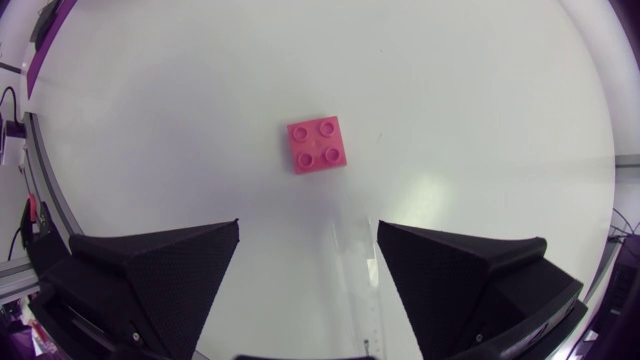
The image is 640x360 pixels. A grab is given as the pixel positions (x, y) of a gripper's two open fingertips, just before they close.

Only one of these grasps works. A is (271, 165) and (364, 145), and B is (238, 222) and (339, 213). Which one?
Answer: A

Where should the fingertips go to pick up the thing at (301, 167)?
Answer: [[276, 154], [356, 139]]

